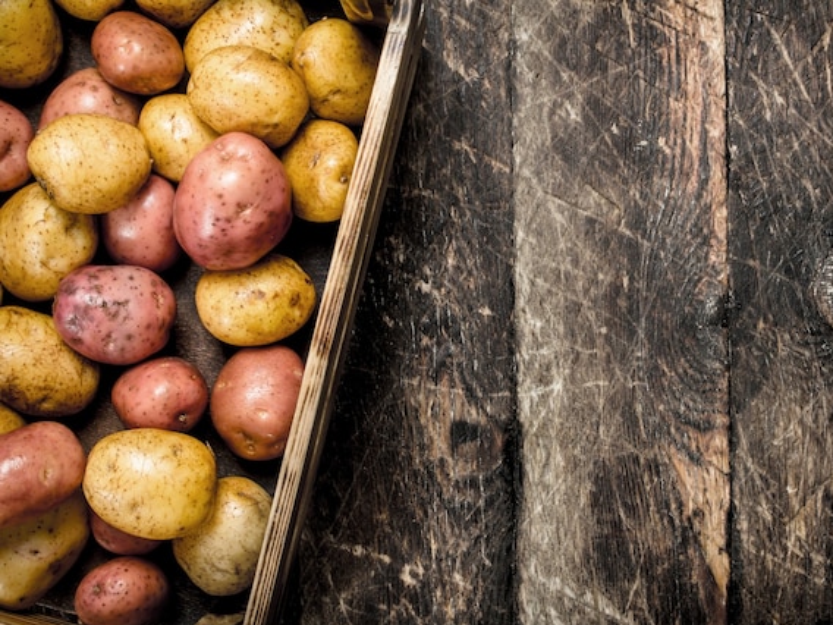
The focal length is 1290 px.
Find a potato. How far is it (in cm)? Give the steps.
Location: (232, 203)
Edge pixels: (211, 269), (252, 137)
Size in pixels = √((252 - 211)² + (269 - 137)²) = 138 px
Physical size ≈ 8.5 cm
Distance from the camera = focal length × physical size / size in pixels = 1290 × 8.5 / 138 = 79.5 cm
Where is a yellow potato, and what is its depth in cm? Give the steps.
Location: (151, 481)
Edge pixels: (84, 474), (216, 489)
Size in pixels = √((216 - 84)² + (489 - 474)²) = 133 px
Physical size ≈ 8.2 cm
Distance from the camera = focal length × physical size / size in pixels = 1290 × 8.2 / 133 = 79.5 cm
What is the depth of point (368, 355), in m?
0.884
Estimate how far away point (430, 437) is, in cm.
88.4
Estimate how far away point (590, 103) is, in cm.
87.9
